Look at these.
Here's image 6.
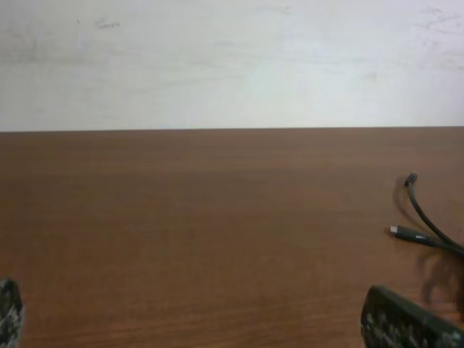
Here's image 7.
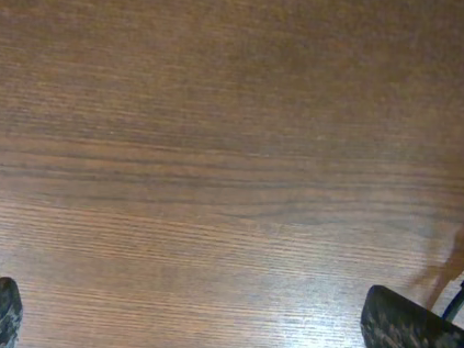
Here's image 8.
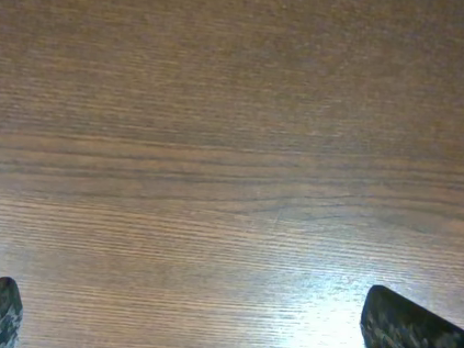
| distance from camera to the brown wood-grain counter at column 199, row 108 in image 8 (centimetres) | 18.4 |
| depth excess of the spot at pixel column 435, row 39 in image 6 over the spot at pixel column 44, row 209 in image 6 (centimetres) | 25.0 |
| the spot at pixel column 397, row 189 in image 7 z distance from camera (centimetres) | 21.2 |
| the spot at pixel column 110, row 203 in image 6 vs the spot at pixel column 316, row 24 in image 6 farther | spot at pixel column 316, row 24 in image 6 |
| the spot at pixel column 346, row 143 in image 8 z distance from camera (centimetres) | 20.2 |
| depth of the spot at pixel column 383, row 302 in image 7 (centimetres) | 9.2 |
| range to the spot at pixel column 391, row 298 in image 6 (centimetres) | 8.9 |
